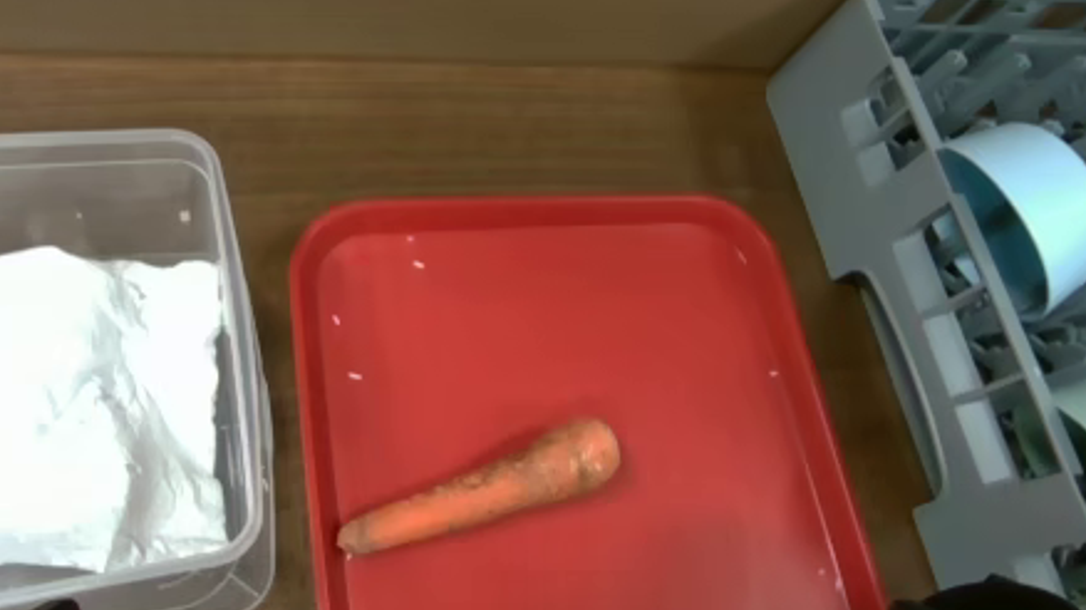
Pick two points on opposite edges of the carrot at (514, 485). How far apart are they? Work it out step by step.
Real size ≈ 13.4 cm
Opposite edges: (366, 552), (615, 441)
Apparent size = √((615 − 366)² + (552 − 441)²) = 273 px
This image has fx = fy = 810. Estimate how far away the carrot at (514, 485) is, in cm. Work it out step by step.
Distance from the camera = focal length × real size / apparent size = 810 × 13.4 / 273 = 39.8 cm
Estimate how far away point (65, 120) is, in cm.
44.6
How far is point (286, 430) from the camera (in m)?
0.407
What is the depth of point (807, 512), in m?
0.460
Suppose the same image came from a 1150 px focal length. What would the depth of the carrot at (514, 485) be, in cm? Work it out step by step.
Distance from the camera = focal length × real size / apparent size = 1150 × 13.4 / 273 = 56.4 cm
